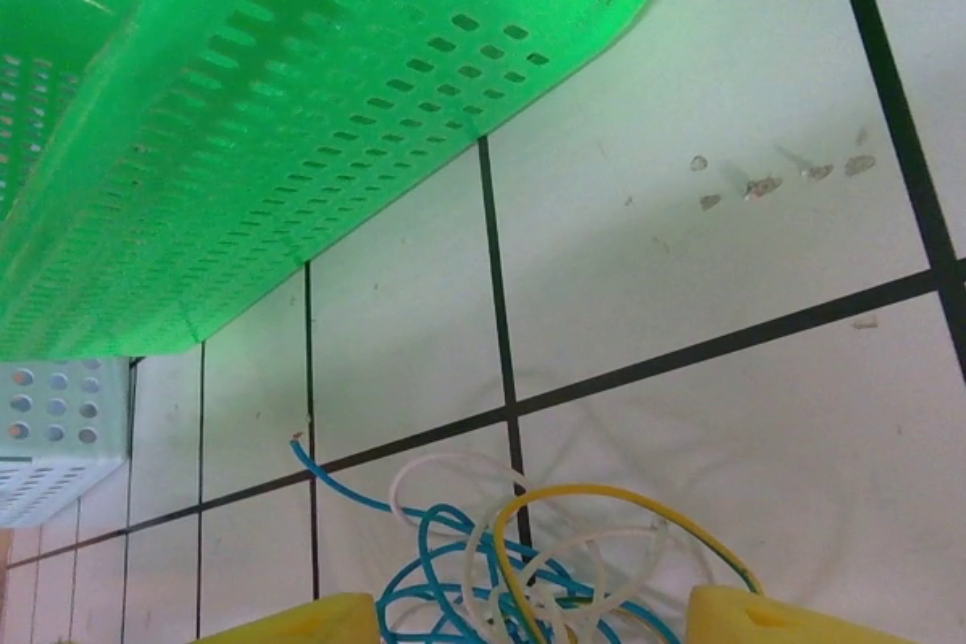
**Question:** Does a leftward nudge carry the green basket at (195, 141) away from the centre or toward the centre of the image?
**Answer:** Away from the centre.

**Question:** For someone looking through this camera's viewfinder, is the white basket at (66, 407) on their right or left?
**Answer:** Left.

**Question:** If the image centre were the origin and the x-axis pointed left, would the green basket at (195, 141)'s x value be positive or negative?
**Answer:** Positive.

